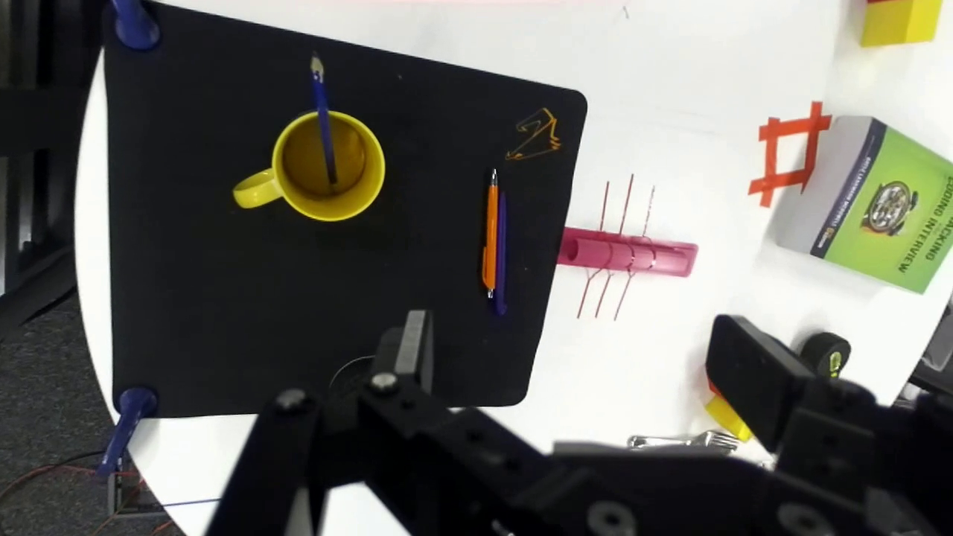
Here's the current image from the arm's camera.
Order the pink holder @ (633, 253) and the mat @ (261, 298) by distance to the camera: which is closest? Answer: the mat
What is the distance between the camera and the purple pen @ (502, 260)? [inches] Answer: about 21.6 inches
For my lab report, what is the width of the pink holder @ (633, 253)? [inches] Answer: about 1.7 inches
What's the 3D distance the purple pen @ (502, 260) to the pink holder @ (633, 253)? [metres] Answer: about 0.156 metres
